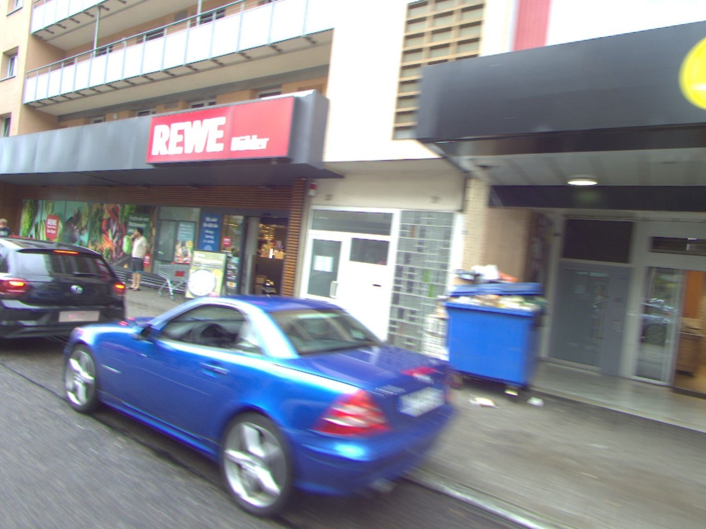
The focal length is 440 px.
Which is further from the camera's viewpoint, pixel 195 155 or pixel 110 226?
pixel 110 226

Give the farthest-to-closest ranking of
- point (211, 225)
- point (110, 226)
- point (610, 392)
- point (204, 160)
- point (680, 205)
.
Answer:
point (110, 226) > point (211, 225) > point (204, 160) > point (610, 392) > point (680, 205)

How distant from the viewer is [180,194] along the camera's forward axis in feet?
44.2

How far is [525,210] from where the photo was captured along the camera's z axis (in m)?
6.42

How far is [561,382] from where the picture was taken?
6.95m

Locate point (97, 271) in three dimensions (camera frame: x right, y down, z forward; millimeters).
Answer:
(-3812, 105, 6815)

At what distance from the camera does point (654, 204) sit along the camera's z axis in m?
5.40

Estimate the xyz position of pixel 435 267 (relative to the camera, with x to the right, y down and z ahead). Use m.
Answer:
(1.63, 0.07, 8.42)

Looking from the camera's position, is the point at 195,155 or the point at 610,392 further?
the point at 195,155

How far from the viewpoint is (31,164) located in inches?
602

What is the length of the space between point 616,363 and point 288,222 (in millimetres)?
8238

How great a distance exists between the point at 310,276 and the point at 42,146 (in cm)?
1130

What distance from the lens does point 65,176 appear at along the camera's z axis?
50.3ft

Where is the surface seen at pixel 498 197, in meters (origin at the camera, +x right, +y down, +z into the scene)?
(2.25, -1.00, 6.60)

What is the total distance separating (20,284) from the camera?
19.1ft

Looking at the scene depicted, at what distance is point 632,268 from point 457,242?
3.54 m

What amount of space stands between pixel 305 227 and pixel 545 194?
5043mm

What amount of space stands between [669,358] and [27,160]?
1914 cm

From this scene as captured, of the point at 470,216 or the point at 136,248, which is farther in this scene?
the point at 136,248

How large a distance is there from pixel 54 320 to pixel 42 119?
54.7 feet

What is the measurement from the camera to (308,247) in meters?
9.53

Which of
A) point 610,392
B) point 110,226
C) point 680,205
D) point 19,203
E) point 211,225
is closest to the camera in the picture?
point 680,205

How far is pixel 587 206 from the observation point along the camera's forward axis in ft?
19.3
